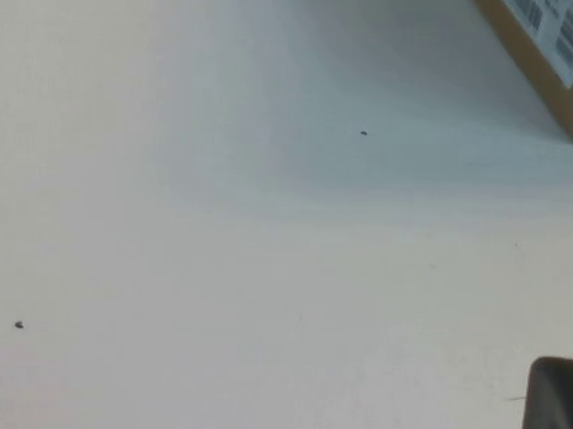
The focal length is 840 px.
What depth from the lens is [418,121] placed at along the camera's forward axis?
374 mm

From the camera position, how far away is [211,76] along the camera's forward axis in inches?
15.23

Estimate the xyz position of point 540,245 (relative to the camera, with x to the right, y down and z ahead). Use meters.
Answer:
(0.095, 0.012, 0.317)

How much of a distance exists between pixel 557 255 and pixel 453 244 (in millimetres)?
38

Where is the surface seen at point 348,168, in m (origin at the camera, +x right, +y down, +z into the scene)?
(0.025, -0.019, 0.344)

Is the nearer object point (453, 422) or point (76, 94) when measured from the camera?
point (453, 422)

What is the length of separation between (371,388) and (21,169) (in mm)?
161

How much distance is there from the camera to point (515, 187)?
34.3cm

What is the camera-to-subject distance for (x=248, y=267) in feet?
0.966

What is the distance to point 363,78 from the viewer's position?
1.303ft

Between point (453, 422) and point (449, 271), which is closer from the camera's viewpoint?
point (453, 422)

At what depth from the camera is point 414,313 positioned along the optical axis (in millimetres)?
285

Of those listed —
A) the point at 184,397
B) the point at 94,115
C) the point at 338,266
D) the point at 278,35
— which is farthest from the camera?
the point at 278,35

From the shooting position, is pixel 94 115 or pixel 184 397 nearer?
pixel 184 397

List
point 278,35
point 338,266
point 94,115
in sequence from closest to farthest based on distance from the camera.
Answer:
point 338,266, point 94,115, point 278,35

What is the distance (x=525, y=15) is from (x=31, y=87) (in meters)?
0.229

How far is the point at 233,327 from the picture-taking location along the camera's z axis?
273 mm

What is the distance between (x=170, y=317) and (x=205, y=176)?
0.076m

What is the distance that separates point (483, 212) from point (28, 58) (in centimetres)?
21.3

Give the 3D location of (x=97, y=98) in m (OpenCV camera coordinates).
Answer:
(-0.082, -0.050, 0.366)

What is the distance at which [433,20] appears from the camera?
1.470 ft

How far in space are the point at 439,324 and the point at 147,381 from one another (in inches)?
3.89

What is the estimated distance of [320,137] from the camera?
358 millimetres
